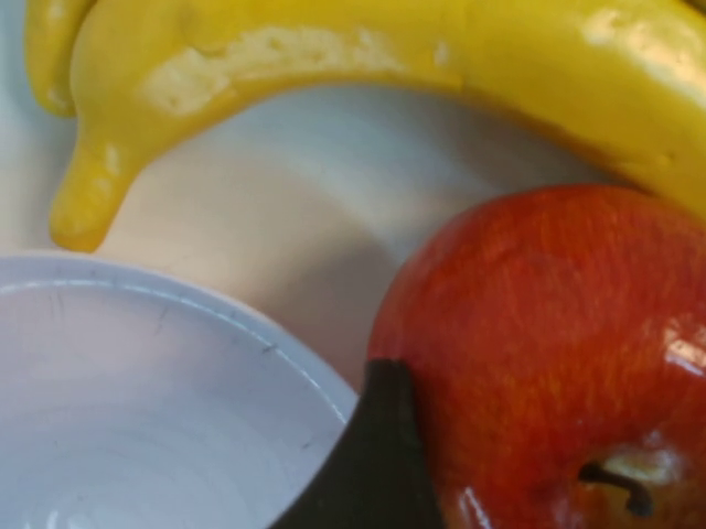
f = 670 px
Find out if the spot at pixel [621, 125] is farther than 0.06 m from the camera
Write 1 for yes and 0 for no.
1
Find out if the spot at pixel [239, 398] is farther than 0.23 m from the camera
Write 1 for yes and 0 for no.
0
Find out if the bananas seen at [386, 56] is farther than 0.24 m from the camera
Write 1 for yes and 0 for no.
0
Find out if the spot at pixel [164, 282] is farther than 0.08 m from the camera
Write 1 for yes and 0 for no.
1
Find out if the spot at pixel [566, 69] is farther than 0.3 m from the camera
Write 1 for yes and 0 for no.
0
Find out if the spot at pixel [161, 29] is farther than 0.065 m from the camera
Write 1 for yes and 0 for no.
1
